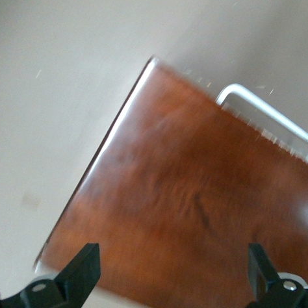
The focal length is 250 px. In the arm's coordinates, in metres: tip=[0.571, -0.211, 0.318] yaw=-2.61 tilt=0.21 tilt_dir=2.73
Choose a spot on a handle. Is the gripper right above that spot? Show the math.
Handle: pixel (274, 114)
Where the gripper would land: (166, 185)
Error right in the picture ≈ 0.220 m
Error up in the picture ≈ 0.048 m
Picture right, in the arm's axes = (cos(yaw), sin(yaw)) = (cos(-2.61), sin(-2.61)) = (-0.862, -0.507)
Picture up, in the arm's axes = (-sin(yaw), cos(yaw)) = (0.507, -0.862)
Move = error right · picture right + error up · picture up = 0.220 · (-0.862, -0.507) + 0.048 · (0.507, -0.862) = (-0.165, -0.153) m
New position = tip + move = (0.571, -0.211) + (-0.165, -0.153) = (0.406, -0.364) m
Length of the move = √((-0.165)² + (-0.153)²) = 0.225 m
Lined up (within 0.02 m)? 0.225 ≥ 0.02, so no
